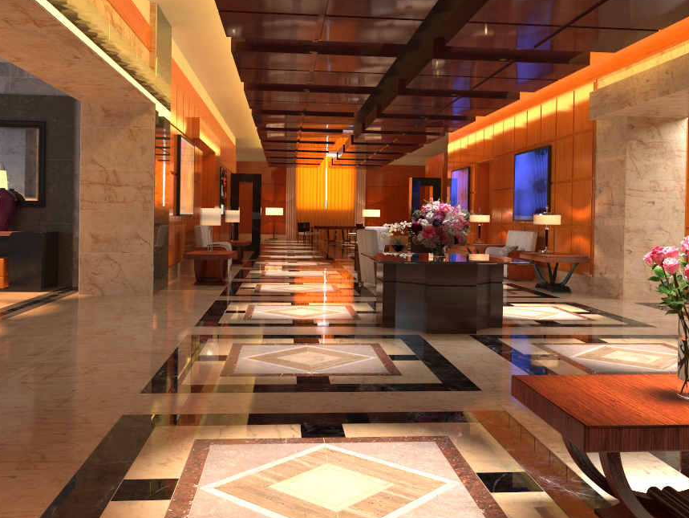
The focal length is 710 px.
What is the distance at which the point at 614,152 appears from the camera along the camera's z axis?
1083cm

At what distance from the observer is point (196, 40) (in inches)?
480

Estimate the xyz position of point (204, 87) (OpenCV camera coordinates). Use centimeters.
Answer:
(-335, -408, 1683)

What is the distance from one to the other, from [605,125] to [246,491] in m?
9.73

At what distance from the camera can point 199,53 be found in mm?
13183

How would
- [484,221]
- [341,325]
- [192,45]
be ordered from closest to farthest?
[341,325], [192,45], [484,221]

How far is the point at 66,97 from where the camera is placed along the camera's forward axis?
11023 mm

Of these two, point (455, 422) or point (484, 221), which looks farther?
point (484, 221)

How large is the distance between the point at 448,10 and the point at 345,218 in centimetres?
2475

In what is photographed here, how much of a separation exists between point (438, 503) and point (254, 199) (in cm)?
2042

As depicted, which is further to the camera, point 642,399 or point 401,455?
point 401,455

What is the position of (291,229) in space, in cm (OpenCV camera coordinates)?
(-257, -145, 3450)

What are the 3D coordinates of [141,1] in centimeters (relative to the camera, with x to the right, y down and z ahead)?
(-273, -347, 945)

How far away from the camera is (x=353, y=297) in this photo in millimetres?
10375

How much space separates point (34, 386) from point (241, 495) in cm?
245

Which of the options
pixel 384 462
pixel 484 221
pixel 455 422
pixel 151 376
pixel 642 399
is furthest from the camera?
pixel 484 221

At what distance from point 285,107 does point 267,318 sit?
666 cm

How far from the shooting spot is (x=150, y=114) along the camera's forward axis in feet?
33.2

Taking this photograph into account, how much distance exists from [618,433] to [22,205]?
34.9 feet

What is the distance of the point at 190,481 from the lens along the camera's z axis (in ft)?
10.5

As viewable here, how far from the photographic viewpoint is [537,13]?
710 centimetres

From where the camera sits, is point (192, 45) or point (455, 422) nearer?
point (455, 422)

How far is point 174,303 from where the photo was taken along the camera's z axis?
941 centimetres
